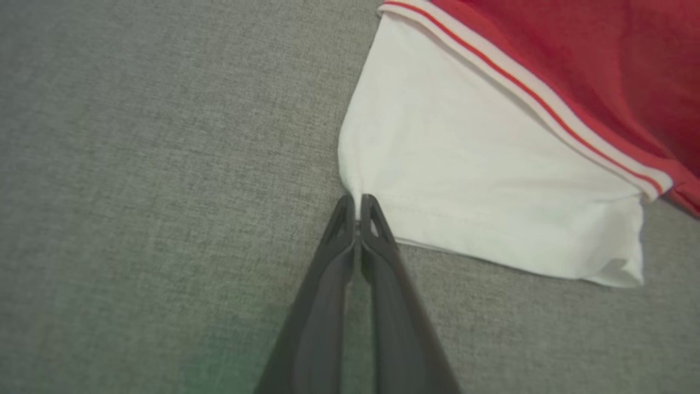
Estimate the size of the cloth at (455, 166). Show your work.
Real size: about 13.6 cm
Edge pixels: (355, 92), (616, 285)
Size in pixels = sqrt((616 - 355)^2 + (285 - 92)^2) = 325 px
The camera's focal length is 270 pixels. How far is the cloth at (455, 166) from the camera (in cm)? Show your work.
Depth = focal length * real size / size in pixels = 270 * 13.6 / 325 = 11.3 cm
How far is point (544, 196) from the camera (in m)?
0.112
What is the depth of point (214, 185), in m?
0.092
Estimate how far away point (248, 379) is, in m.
0.075
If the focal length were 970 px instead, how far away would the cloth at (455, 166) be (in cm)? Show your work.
Depth = focal length * real size / size in pixels = 970 * 13.6 / 325 = 40.6 cm
